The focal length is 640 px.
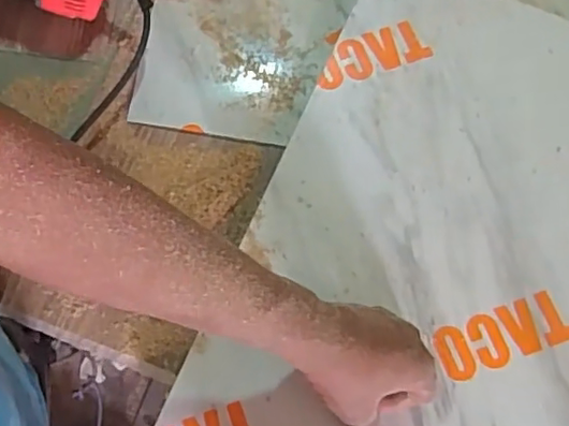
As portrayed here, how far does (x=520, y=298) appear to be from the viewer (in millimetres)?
577

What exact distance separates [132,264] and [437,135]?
0.36 meters

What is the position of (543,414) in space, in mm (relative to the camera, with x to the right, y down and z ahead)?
(200, 159, 552)

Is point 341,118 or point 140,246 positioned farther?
point 341,118

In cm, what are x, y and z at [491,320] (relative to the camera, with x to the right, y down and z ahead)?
(16.6, 8.8, 56.7)

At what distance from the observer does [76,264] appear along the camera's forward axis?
0.32 metres

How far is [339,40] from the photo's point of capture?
63.6 centimetres

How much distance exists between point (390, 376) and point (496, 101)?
0.30 m

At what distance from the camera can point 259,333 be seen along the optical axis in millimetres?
395

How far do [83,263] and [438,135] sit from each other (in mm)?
389

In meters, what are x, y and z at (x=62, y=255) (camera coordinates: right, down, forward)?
(-0.112, 0.022, 0.312)

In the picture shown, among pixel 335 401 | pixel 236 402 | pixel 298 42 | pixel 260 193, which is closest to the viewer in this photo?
pixel 335 401

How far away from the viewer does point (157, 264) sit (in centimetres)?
33.9

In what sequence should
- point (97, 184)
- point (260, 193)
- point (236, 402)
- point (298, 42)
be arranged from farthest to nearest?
point (298, 42) > point (260, 193) > point (236, 402) > point (97, 184)

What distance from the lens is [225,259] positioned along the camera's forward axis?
1.242ft

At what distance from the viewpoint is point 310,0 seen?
0.67 meters

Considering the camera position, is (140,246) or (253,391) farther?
(253,391)

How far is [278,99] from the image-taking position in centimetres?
62.4

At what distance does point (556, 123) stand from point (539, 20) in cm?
11.2

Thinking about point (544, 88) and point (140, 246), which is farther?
point (544, 88)

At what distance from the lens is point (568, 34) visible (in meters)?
0.67

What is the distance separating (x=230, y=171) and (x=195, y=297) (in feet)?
0.80

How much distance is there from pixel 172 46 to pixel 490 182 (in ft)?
1.06
